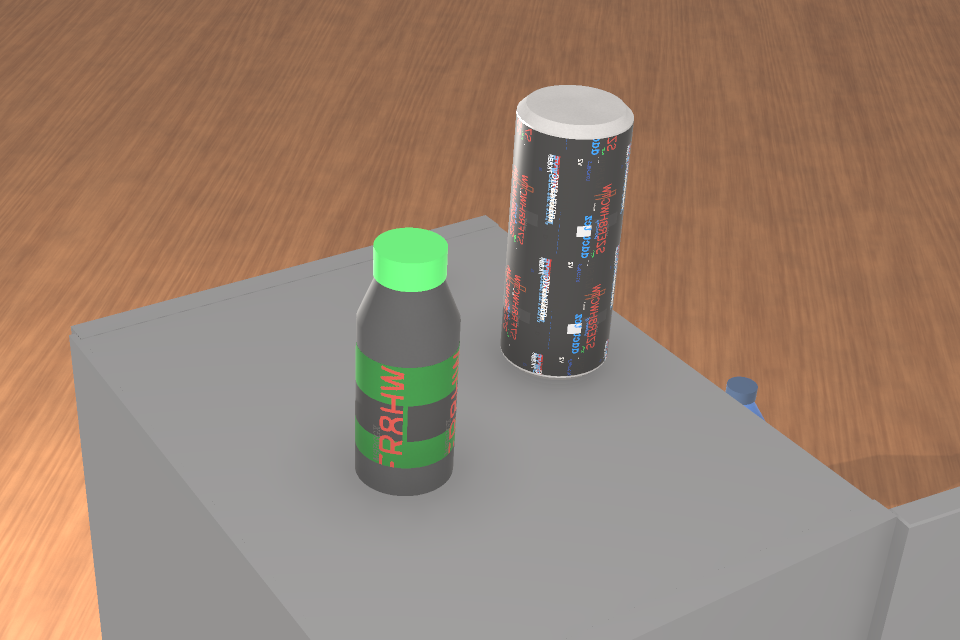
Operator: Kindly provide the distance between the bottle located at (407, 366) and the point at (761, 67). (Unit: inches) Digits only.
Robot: 82.7
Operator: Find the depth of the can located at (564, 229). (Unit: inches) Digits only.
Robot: 26.7
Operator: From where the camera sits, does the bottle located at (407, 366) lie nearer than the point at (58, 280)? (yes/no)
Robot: Yes
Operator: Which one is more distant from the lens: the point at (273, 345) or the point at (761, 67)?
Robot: point at (761, 67)
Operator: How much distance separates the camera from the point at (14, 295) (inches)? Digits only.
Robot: 72.1
